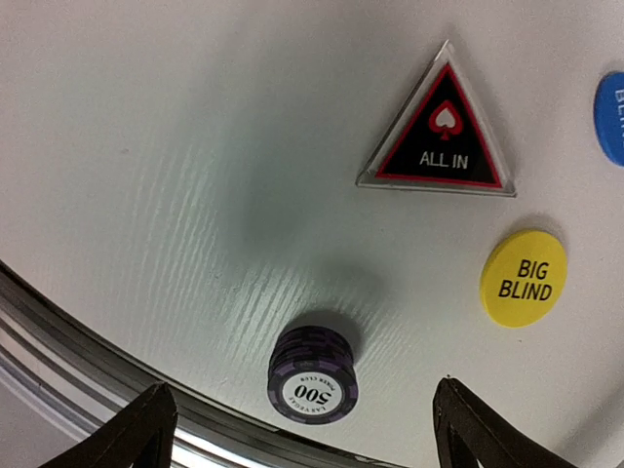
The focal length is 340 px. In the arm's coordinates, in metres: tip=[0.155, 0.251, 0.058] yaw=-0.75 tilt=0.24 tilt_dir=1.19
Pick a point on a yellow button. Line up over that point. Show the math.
Yellow button: at (525, 270)
Spot straight below the gripper: (314, 316)
Error right in the picture ~ 0.101 m
Error up in the picture ~ 0.023 m
Picture right, in the arm's axes = (cos(yaw), sin(yaw)) = (cos(-0.75), sin(-0.75)) = (0.732, -0.682)
Picture up, in the arm's axes = (-sin(yaw), cos(yaw)) = (0.682, 0.732)
Move = error right * picture right + error up * picture up = 0.101 * (0.732, -0.682) + 0.023 * (0.682, 0.732) = (0.090, -0.052) m
Goal = tip + move = (0.155, 0.251) + (0.090, -0.052) = (0.245, 0.199) m
Distance to move = sqrt(0.090**2 + (-0.052)**2) = 0.104 m
Lined up before the move (within 0.02 m)? 0.104 >= 0.02, so no
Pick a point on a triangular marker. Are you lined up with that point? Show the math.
Triangular marker: at (439, 146)
Spot straight below the gripper: (314, 316)
Error right in the picture ~ 0.052 m
Error up in the picture ~ 0.077 m
Picture right, in the arm's axes = (cos(yaw), sin(yaw)) = (cos(-0.75), sin(-0.75)) = (0.732, -0.682)
Picture up, in the arm's axes = (-sin(yaw), cos(yaw)) = (0.682, 0.732)
Move = error right * picture right + error up * picture up = 0.052 * (0.732, -0.682) + 0.077 * (0.682, 0.732) = (0.091, 0.021) m
Goal = tip + move = (0.155, 0.251) + (0.091, 0.021) = (0.246, 0.272) m
Distance to move = sqrt(0.091**2 + 0.021**2) = 0.093 m
Lined up (within 0.02 m)? 0.093 >= 0.02, so no
